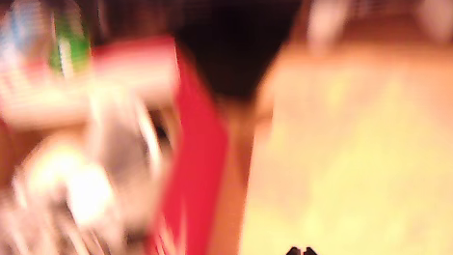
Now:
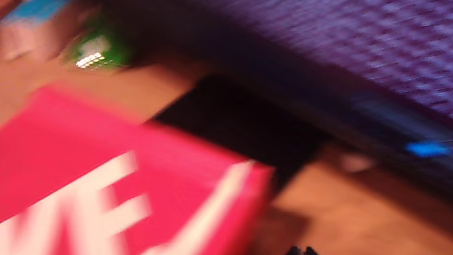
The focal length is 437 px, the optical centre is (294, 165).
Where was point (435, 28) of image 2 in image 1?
out of view
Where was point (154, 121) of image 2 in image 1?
hidden
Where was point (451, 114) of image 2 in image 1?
out of view
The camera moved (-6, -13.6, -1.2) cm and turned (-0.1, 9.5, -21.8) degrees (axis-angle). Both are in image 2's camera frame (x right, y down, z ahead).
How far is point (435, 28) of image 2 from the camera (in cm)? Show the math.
Same point in image 1: out of view, so can't triangulate
Depth ≈ 27.2 cm
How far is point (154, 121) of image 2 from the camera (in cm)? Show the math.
Same point in image 1: hidden, so can't triangulate
Depth ≈ 52.2 cm
